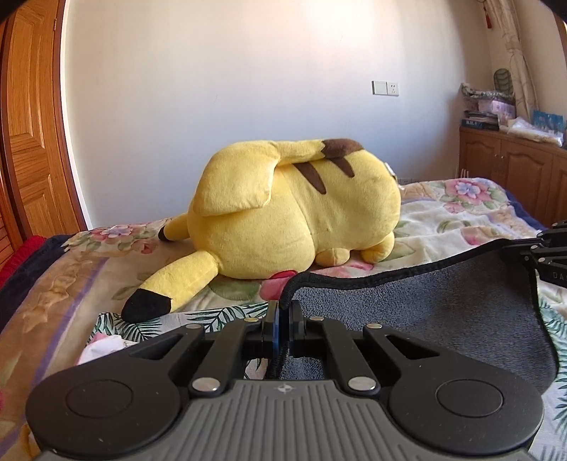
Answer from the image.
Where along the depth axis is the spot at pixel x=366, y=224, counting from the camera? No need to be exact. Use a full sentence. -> The distance from the camera to the spot at pixel x=366, y=224 is 44 cm.
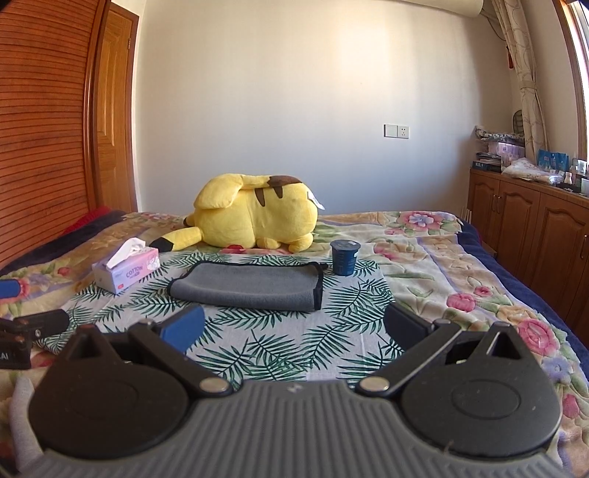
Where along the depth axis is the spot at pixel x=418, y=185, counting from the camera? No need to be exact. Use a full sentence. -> The distance from the camera to the spot at pixel x=418, y=185 is 171 cm.
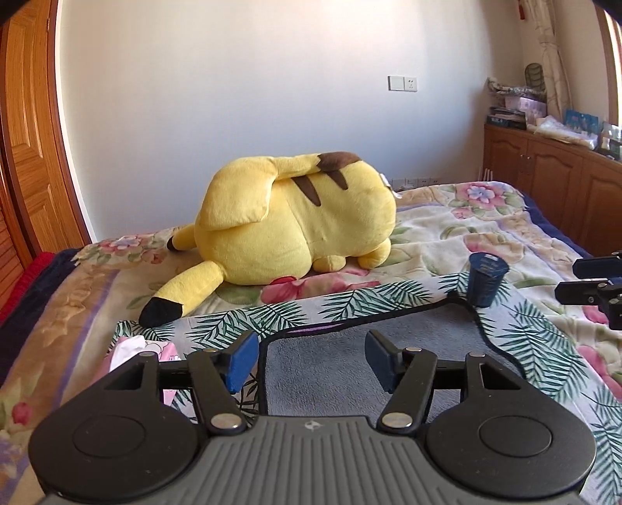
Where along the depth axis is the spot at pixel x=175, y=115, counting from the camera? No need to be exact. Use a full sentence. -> The distance from the camera to the spot at pixel x=175, y=115 is 121 cm.
